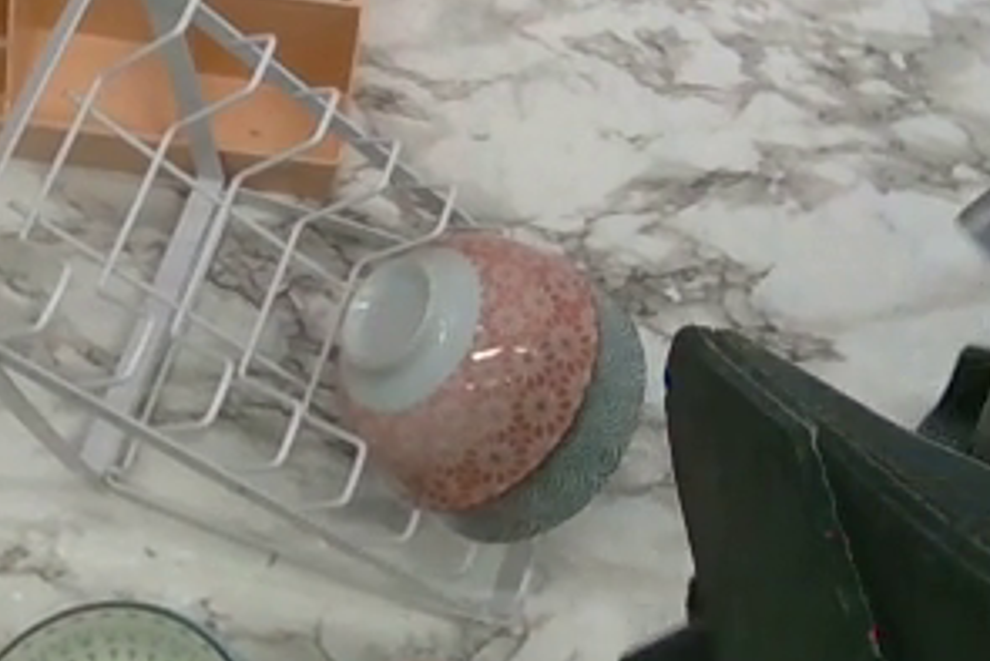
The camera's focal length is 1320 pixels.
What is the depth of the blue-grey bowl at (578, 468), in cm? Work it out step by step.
Real size ≈ 9.8 cm
Edge pixels: (501, 543), (638, 335)
Size in the image = √((638 − 501)² + (543 − 335)²) = 249 px
Depth = focal length × real size ÷ size in the image = 1320 × 9.8 ÷ 249 = 52.0 cm
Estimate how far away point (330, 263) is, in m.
0.658
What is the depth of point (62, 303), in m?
0.636
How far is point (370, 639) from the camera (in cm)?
58.7
